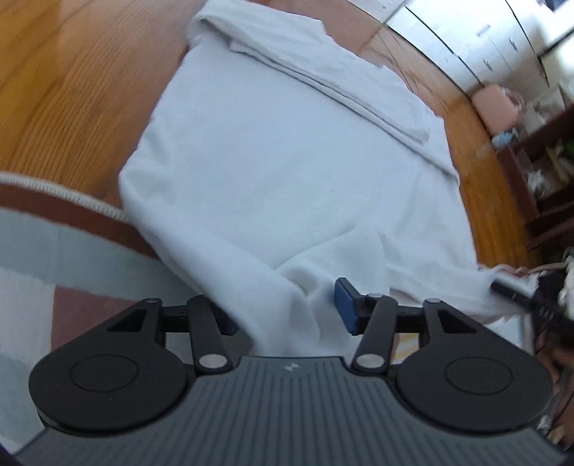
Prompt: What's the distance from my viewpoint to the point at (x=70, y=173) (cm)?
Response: 14.5 centimeters

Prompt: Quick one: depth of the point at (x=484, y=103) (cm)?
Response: 102.4 centimeters

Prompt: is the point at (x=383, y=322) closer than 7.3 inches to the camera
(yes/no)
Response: Yes

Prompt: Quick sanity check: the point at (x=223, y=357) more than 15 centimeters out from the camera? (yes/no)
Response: No

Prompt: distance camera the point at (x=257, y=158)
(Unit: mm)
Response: 208 millimeters

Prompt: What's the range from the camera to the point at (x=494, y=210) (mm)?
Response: 609 millimeters

